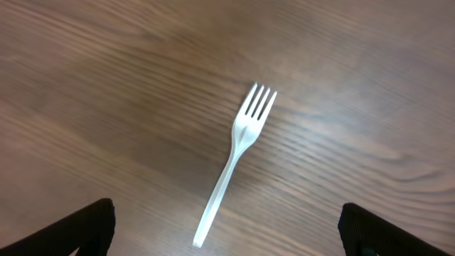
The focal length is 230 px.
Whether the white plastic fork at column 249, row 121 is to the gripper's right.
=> Yes.
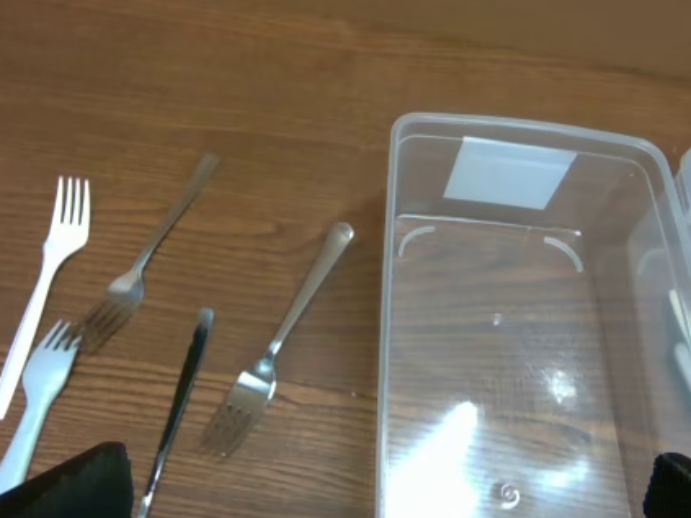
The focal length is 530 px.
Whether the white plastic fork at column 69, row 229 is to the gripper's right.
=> No.
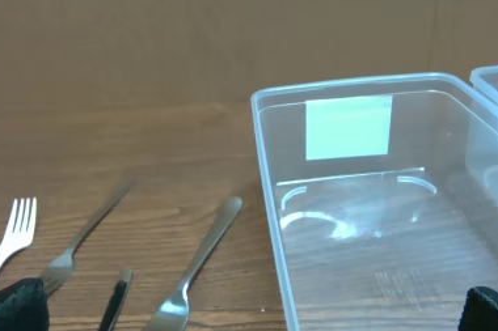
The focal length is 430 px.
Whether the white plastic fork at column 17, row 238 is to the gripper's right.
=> No.
